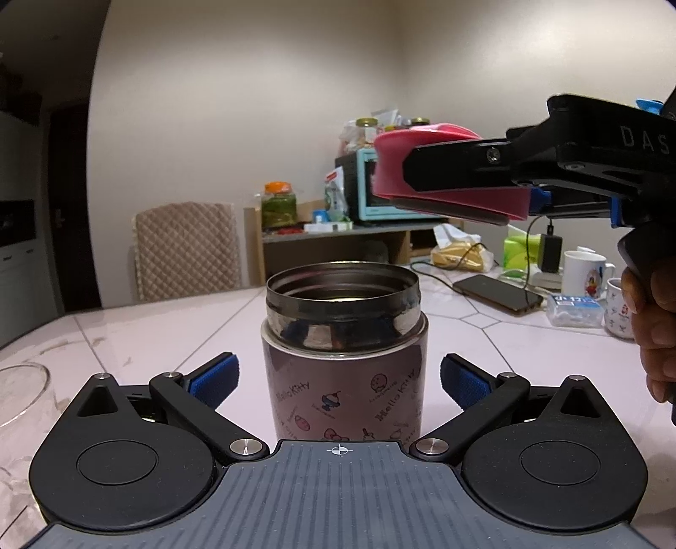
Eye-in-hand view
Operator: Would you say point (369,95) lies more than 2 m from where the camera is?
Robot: no
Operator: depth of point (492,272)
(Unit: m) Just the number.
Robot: 0.652
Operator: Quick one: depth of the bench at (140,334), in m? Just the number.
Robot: 0.428
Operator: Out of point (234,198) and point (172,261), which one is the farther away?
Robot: point (234,198)
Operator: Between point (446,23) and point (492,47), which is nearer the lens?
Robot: point (492,47)
